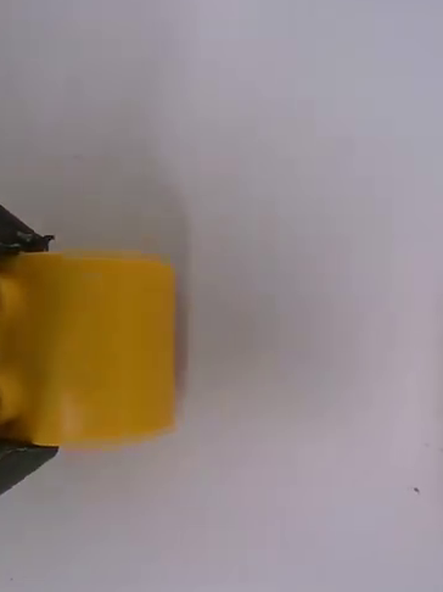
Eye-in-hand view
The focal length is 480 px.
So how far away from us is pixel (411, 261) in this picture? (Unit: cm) About 9.1 cm.
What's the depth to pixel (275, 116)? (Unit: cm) About 9.8 cm.
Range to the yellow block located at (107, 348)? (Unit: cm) About 7.6 cm.
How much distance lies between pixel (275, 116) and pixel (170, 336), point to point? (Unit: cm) About 4.9 cm.
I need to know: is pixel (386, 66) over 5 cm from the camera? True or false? True.
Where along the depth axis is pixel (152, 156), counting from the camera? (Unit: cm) About 10.2 cm.
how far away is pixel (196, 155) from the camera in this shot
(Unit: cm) About 10.0 cm.
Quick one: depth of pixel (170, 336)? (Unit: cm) About 8.8 cm.
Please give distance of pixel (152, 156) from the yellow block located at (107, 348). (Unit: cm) About 4.6 cm.
